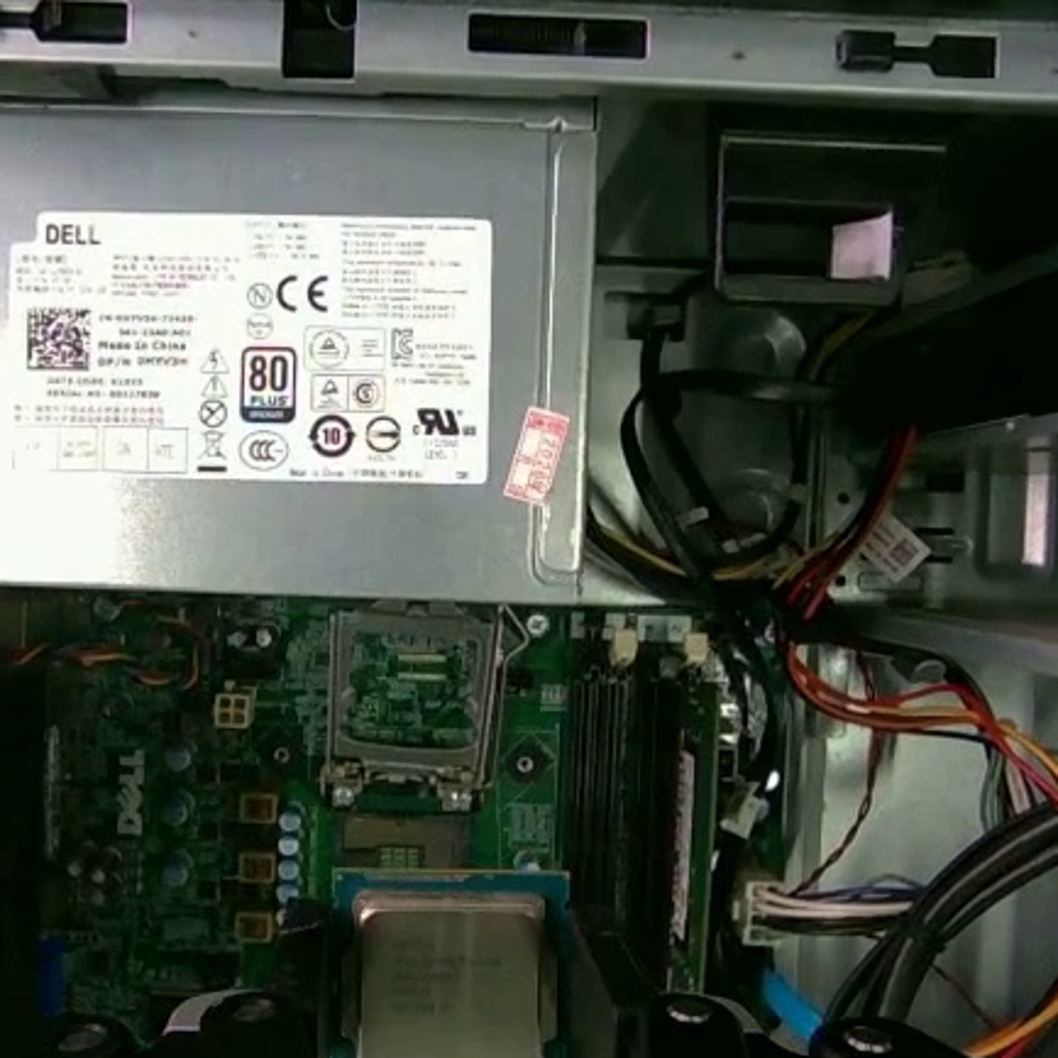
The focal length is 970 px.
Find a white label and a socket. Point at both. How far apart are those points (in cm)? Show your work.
White label: pixel (189, 331), depth ≈ 15.5 cm
Socket: pixel (406, 692), depth ≈ 29.9 cm
Difference in the image plane ≈ 8.6 cm
Depth difference = 29.9 − 15.5 = 14.4 cm
Distance = √(difference in the image plane² + depth difference²) = √(8.6² + 14.4²) = 16.8 cm
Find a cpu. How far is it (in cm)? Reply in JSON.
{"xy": [453, 985], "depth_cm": 15.0}
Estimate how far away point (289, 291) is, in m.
0.155
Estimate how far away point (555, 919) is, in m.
0.150
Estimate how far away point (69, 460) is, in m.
0.156
